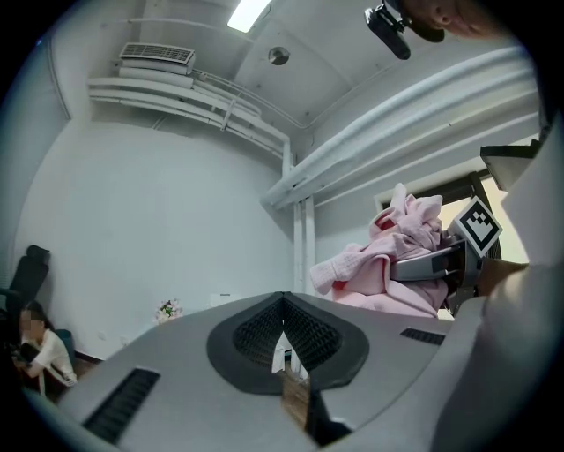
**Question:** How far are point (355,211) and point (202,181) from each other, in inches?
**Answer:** 61.1 inches

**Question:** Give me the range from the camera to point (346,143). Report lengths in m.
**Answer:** Its depth is about 0.800 meters.

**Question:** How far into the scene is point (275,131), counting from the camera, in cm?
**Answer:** It's roughly 132.7 centimeters from the lens.

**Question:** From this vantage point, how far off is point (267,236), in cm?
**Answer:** Roughly 150.2 centimeters.

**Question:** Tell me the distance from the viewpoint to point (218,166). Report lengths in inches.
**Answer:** About 52.6 inches from the camera.

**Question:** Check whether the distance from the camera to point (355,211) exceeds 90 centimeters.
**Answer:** Yes.

